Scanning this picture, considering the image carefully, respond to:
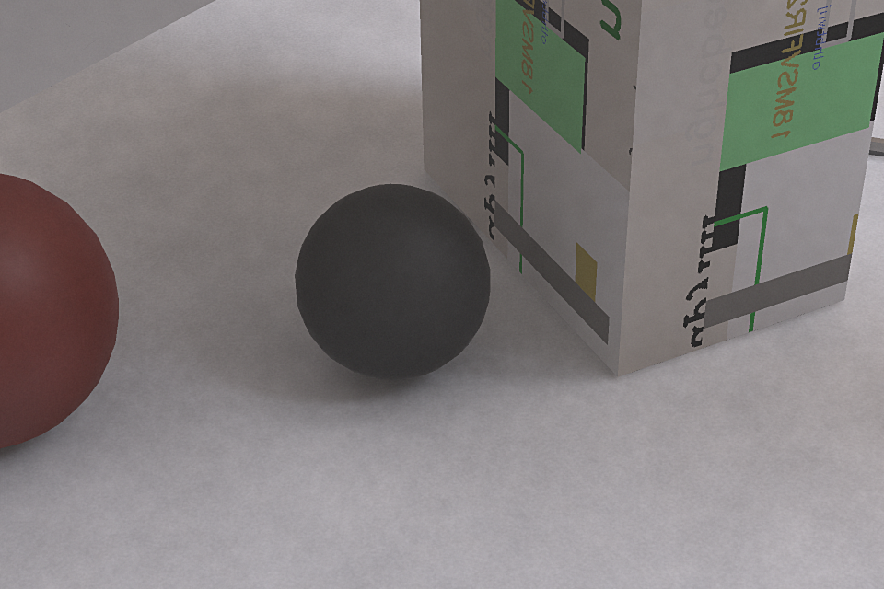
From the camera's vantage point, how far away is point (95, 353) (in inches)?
12.66

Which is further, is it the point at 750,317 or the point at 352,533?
the point at 750,317

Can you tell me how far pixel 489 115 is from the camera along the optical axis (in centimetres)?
37.7

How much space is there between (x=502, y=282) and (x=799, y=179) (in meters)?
0.077

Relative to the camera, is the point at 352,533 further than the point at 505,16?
No

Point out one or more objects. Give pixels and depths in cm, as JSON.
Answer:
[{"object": "ball", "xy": [392, 282], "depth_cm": 32.7}]

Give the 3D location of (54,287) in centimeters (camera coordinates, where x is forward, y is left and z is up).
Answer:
(31.0, 7.5, 0.1)

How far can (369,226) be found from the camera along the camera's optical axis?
0.331 meters

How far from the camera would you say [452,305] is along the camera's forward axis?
332 millimetres

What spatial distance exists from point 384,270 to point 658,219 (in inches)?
2.30

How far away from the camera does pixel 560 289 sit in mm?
368

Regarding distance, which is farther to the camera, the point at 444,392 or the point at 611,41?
the point at 444,392

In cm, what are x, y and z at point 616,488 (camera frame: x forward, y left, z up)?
(32.6, -3.6, -4.0)

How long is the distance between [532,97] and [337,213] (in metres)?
0.052

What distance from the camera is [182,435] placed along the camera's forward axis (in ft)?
1.119

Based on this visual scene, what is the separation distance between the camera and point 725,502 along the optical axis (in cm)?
32.2

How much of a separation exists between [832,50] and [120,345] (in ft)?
0.562

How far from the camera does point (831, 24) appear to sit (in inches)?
12.80
